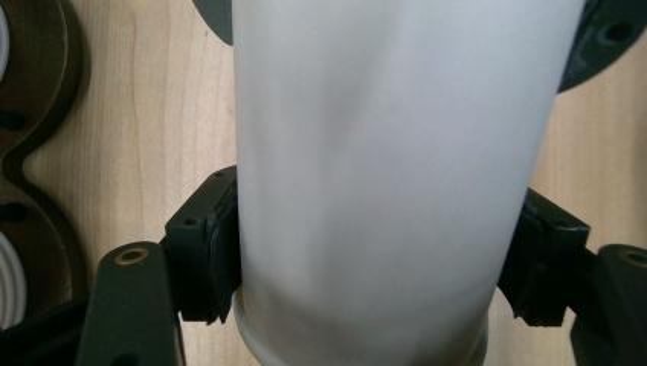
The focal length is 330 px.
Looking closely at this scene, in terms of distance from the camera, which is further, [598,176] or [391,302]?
[598,176]

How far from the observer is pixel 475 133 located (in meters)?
0.040

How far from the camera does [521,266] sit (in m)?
0.062

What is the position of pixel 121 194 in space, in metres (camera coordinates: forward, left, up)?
(0.147, 0.091, -0.005)

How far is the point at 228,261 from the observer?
0.212ft

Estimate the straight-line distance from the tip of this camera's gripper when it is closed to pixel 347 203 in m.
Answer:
0.068

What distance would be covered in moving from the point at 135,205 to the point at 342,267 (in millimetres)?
133

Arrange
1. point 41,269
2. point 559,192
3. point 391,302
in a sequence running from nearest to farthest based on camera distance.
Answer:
point 391,302, point 41,269, point 559,192

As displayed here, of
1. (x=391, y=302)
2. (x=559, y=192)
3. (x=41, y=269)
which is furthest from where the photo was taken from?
(x=559, y=192)

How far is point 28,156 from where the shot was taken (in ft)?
0.476

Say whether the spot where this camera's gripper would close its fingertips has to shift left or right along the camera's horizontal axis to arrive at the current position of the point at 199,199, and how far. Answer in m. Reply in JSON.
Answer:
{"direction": "left", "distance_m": 0.035}

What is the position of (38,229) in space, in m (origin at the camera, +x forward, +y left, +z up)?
(0.134, 0.116, -0.019)

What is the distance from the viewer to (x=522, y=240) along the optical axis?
0.206ft

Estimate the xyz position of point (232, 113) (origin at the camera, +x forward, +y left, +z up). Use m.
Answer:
(0.152, 0.042, 0.032)

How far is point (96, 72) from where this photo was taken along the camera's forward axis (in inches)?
5.87

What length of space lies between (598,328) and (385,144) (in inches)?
1.72

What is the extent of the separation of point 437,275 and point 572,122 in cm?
16.1

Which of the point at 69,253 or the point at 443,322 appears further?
the point at 69,253

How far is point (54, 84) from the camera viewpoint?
138mm

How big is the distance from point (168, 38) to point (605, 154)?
0.216 metres

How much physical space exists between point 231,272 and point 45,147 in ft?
0.449

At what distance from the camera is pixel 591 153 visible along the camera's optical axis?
16.1 centimetres

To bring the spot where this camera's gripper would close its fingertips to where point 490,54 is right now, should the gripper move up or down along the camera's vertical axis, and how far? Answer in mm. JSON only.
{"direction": "up", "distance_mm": 17}

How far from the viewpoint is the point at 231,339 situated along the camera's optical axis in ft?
0.482

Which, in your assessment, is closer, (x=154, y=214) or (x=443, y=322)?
(x=443, y=322)

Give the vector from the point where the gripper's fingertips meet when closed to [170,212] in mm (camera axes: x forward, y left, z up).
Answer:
(36, 79, -11)

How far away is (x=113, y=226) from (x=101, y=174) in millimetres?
24
